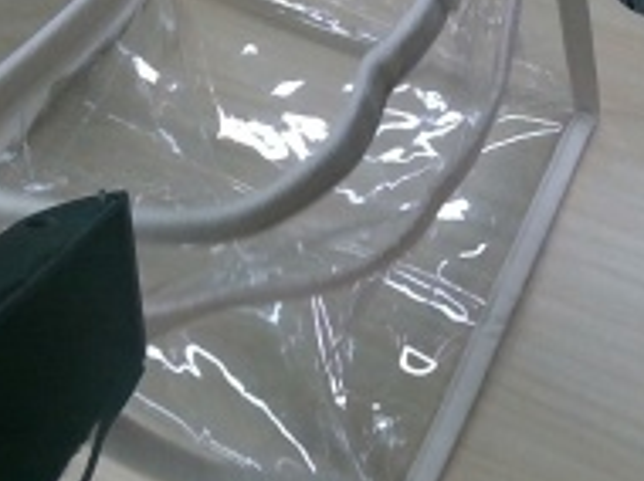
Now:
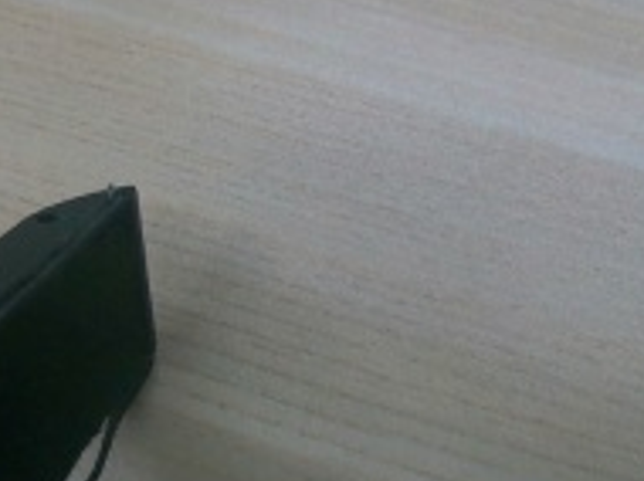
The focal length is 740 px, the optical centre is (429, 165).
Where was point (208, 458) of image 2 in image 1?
out of view
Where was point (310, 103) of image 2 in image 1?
out of view
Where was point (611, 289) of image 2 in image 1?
out of view
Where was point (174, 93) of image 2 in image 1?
out of view
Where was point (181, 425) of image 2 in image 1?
out of view
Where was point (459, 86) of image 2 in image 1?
out of view
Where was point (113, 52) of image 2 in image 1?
out of view
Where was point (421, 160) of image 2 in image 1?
out of view
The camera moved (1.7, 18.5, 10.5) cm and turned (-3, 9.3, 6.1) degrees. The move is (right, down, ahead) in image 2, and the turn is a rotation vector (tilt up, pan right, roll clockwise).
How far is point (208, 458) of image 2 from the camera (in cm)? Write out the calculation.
Same point in image 1: out of view, so can't triangulate
Depth by eye ≈ 9.2 cm
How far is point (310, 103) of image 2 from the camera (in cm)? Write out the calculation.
Same point in image 1: out of view, so can't triangulate
Depth by eye ≈ 11.6 cm
